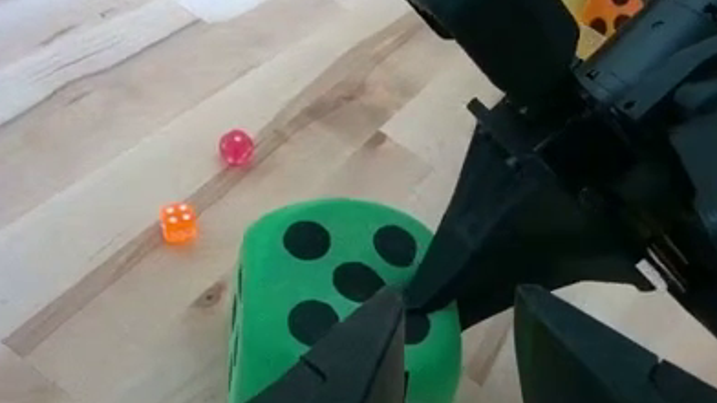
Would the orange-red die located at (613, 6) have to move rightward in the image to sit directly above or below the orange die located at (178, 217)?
No
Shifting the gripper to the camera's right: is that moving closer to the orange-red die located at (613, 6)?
Yes
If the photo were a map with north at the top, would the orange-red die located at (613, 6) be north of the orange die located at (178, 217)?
Yes
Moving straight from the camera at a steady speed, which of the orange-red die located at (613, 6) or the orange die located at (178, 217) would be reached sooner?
The orange die
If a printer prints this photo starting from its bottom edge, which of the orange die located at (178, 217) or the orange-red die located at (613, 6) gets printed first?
The orange die
